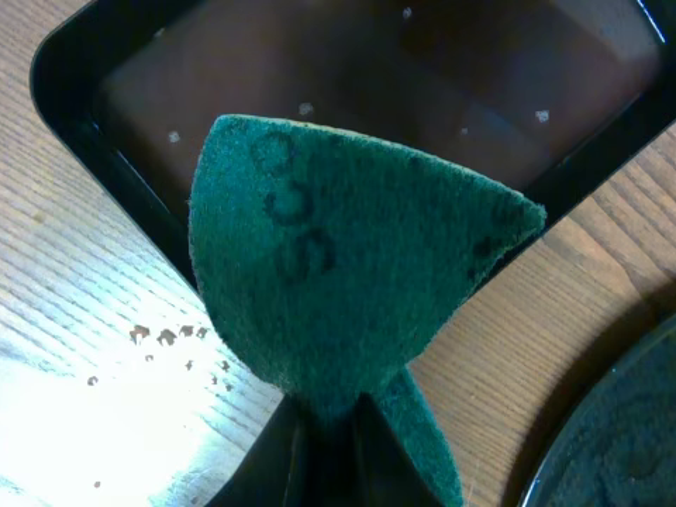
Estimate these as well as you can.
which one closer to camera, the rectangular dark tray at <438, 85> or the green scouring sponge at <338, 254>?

The green scouring sponge

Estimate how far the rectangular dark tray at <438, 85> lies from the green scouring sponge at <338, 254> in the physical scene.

Approx. 7.2 inches

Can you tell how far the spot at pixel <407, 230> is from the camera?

Approx. 3.0 inches

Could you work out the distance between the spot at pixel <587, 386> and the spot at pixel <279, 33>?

Approx. 10.0 inches

